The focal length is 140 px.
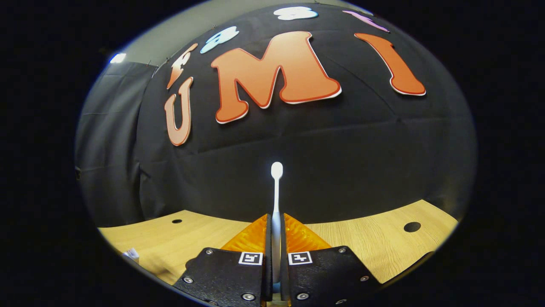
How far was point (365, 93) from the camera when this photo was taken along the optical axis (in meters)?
0.238

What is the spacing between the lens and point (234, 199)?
44.5cm

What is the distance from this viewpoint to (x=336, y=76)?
0.824 ft

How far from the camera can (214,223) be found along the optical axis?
45.7cm

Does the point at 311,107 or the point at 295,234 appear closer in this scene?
the point at 295,234

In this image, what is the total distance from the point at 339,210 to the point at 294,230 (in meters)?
0.293

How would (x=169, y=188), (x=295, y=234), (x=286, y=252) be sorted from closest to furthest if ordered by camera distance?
(x=286, y=252) → (x=295, y=234) → (x=169, y=188)

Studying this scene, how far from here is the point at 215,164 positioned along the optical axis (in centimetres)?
43.9

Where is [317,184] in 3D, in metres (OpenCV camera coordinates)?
(0.114, 0.077, 0.334)

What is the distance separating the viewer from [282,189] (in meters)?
0.372

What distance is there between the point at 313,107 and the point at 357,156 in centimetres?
16.9

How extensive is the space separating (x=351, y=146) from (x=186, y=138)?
1.884ft

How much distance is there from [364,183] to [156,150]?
0.924 m

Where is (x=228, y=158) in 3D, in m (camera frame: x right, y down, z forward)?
(-0.141, 0.002, 0.413)

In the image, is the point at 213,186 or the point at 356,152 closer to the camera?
the point at 356,152

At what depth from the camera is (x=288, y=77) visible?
0.292 meters

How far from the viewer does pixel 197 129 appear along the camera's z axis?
17.21 inches

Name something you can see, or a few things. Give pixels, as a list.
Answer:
- toothbrush (276, 188)
